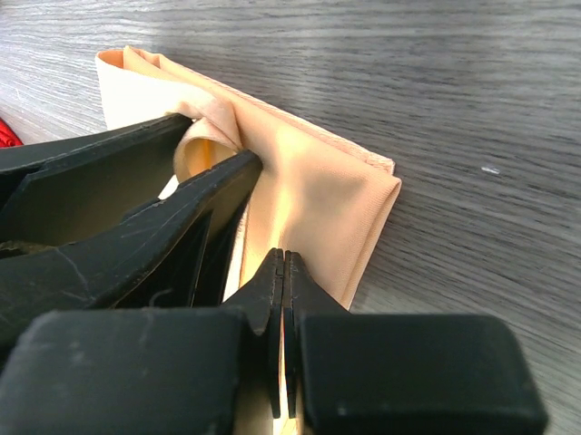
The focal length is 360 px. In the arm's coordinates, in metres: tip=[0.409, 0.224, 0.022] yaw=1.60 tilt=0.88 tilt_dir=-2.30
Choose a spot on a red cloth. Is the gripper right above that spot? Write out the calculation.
Red cloth: pixel (9, 140)
Where the gripper would land: (294, 255)
Offset right in the image ≈ -0.421 m
Offset up in the image ≈ 0.021 m
Image right, in the arm's axes = (cos(yaw), sin(yaw)) = (cos(1.60), sin(1.60)) = (-0.029, 1.000)
Image up, in the arm's axes = (-sin(yaw), cos(yaw)) = (-1.000, -0.029)
Move = offset right × image right + offset up × image up = -0.421 × (-0.029, 1.000) + 0.021 × (-1.000, -0.029) = (-0.009, -0.422) m
Target = tip + move = (0.409, 0.224) + (-0.009, -0.422) = (0.400, -0.198) m
Length of the move = √((-0.009)² + (-0.422)²) = 0.422 m
Lined up (within 0.02 m)? 0.422 ≥ 0.02, so no
